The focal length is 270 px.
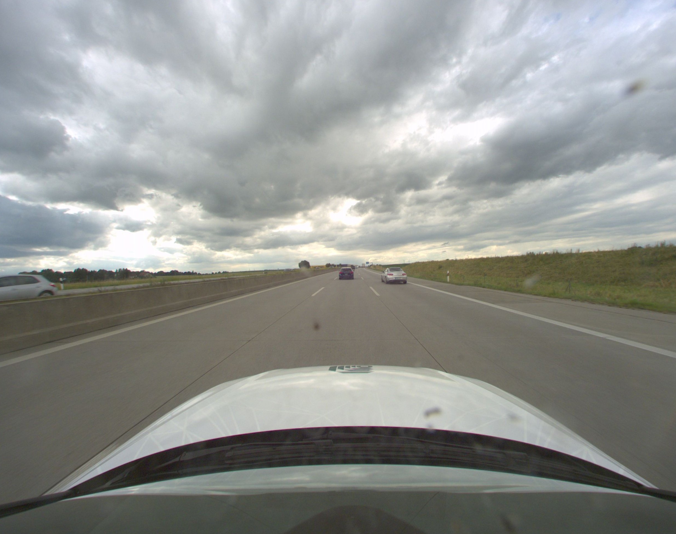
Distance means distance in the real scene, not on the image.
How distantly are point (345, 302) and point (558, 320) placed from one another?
23.4ft

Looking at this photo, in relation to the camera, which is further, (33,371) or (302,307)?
(302,307)

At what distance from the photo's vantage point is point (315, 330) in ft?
21.2

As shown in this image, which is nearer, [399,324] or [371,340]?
[371,340]

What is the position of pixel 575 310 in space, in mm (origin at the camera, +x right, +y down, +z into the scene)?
(7654, 1391, 8342)

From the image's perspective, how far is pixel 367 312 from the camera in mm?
8806

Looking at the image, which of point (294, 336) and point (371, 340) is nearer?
point (371, 340)

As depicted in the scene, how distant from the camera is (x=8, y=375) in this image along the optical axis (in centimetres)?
417

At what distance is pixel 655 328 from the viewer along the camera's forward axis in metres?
5.91

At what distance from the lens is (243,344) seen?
18.0ft

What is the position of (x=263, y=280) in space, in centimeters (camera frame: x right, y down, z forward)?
(-556, 100, 2024)

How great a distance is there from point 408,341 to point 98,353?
587 cm

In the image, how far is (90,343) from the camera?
228 inches

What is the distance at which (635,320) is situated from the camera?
22.4 feet

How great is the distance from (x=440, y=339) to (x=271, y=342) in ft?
11.3

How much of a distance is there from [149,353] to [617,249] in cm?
4831

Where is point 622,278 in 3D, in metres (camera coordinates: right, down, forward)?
(29.79, 1.13, 26.92)

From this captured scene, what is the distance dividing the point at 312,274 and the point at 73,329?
125 ft

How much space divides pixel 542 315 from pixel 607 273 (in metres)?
32.4

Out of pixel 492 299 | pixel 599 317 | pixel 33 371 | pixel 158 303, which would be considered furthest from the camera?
pixel 492 299

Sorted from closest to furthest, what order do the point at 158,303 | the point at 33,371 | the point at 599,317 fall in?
the point at 33,371 < the point at 599,317 < the point at 158,303

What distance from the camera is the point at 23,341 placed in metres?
5.48

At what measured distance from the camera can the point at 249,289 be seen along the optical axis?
17223 millimetres
